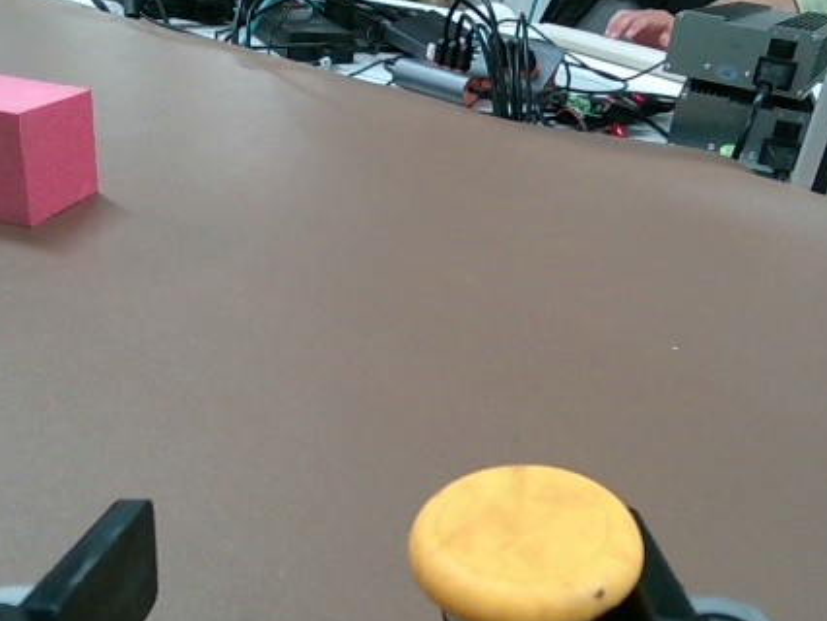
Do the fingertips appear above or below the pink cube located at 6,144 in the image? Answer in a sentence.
The fingertips appear below the pink cube located at 6,144 in the image.
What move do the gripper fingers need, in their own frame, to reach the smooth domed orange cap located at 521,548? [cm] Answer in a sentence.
The hand-frame displacement from the fingertips to the smooth domed orange cap located at 521,548 is 2.6 cm right, 1.9 cm up and 4.0 cm back.
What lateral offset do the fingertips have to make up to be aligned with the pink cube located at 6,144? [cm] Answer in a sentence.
Measured left/right from the fingertips, the pink cube located at 6,144 sits 19.0 cm left.
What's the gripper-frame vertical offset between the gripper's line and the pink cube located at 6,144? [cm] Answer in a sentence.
Measured in the wrist cam image, the pink cube located at 6,144's vertical distance from the end effector's aim line is 10.2 cm up.
